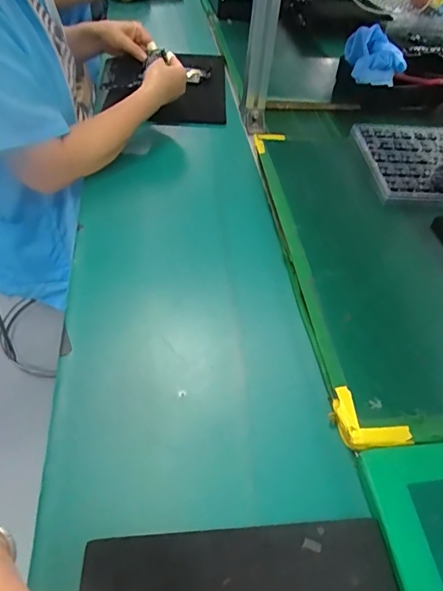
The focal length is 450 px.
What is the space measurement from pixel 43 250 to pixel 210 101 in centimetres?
46.1

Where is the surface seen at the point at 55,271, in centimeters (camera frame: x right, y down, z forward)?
(-31.2, -4.6, 84.6)

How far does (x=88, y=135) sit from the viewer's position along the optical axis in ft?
2.067

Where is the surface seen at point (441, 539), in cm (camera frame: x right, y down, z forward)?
(18.7, 20.8, 38.7)

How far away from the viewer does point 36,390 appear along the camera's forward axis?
1.184 meters

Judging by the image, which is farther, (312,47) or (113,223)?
(312,47)

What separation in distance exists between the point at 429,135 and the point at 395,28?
54.2 cm

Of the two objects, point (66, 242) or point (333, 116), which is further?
point (333, 116)

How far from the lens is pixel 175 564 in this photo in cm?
36.5

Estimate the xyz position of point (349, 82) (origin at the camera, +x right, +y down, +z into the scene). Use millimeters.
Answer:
(260, -433, 907)

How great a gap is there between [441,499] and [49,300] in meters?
0.753

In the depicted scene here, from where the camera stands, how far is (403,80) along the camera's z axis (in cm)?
88.4

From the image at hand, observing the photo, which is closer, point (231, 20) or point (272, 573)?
point (272, 573)

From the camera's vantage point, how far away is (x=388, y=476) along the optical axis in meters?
0.418

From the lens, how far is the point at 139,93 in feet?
2.274

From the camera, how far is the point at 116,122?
0.680 meters

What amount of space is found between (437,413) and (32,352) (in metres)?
1.304

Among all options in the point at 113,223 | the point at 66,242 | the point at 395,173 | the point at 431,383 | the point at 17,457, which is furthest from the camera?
the point at 17,457

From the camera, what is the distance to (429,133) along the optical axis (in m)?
0.813

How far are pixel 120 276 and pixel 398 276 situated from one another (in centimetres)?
36.9

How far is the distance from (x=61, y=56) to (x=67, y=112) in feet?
0.267

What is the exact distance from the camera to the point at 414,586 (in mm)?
367

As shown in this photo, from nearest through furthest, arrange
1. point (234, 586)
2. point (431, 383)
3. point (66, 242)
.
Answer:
point (234, 586), point (431, 383), point (66, 242)
